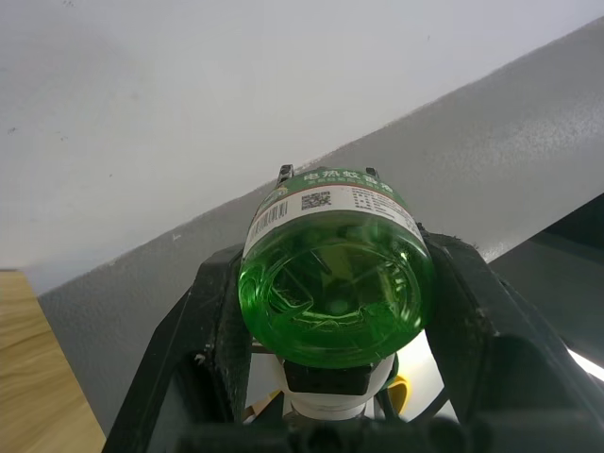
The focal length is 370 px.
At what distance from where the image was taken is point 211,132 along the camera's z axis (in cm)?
40.1

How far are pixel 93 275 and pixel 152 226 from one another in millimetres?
138

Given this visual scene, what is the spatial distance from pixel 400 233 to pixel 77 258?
1.898 feet

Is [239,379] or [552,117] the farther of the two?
[552,117]

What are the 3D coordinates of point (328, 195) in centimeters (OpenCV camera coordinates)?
(0.5, -0.7, 7.8)

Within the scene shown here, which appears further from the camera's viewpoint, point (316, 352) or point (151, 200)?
point (151, 200)

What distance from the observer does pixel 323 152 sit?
0.654 meters

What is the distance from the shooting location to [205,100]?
348 mm

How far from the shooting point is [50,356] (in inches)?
16.35

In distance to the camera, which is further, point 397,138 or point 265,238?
point 397,138

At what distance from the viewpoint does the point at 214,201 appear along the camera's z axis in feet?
2.031

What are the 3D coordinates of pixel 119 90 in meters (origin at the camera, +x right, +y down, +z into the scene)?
(-0.144, -0.107, 0.287)

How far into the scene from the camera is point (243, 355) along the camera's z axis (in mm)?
80

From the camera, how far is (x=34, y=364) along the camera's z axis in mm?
387

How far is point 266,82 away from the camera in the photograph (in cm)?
37.3

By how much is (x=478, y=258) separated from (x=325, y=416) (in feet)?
0.470

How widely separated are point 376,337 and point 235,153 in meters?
0.427
